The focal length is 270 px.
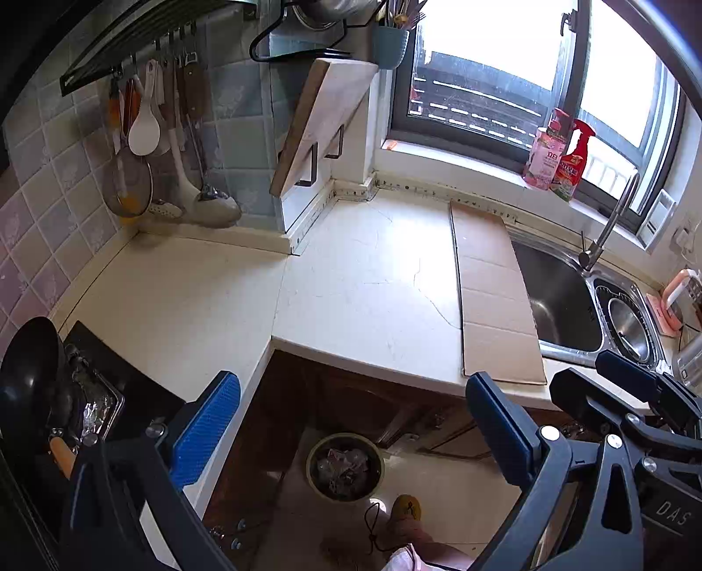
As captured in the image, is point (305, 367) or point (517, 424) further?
point (305, 367)

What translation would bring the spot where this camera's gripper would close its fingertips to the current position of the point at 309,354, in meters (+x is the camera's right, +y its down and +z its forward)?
(-0.062, 0.051, 0.273)

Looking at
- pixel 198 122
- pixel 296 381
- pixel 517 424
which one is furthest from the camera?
pixel 296 381

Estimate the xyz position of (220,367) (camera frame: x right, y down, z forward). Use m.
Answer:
(-0.189, 0.103, 0.358)

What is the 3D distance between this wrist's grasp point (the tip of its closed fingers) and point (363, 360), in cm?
25.5

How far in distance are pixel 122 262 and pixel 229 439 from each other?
0.52 metres

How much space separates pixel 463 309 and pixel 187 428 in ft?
1.45

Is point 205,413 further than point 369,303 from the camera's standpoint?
No

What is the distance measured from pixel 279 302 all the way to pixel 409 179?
1.644 ft

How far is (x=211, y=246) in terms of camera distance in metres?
0.53

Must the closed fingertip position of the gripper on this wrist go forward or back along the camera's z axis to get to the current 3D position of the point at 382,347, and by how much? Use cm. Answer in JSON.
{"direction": "forward", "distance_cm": 26.3}

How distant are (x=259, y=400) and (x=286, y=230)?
0.32 m

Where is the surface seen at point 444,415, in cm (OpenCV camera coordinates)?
(17.7, 21.9, 45.3)

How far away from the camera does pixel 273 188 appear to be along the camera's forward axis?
0.38 meters

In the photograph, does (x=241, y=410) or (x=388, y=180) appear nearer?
(x=241, y=410)

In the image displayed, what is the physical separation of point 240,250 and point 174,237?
20.9cm

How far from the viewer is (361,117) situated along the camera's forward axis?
20.21 inches

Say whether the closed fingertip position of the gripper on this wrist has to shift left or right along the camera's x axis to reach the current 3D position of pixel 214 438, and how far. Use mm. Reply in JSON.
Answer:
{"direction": "left", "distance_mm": 52}

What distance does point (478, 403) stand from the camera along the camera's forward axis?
93 millimetres

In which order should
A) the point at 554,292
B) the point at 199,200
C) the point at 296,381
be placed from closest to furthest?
the point at 199,200 → the point at 296,381 → the point at 554,292

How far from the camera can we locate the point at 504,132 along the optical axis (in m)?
0.63

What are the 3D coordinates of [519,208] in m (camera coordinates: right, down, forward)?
(0.488, -0.256, 0.641)

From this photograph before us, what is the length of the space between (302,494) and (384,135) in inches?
47.80

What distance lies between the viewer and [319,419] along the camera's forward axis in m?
0.81

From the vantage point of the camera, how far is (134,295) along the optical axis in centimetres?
43.3

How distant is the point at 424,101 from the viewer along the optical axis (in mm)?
644

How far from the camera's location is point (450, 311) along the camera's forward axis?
1.448 feet
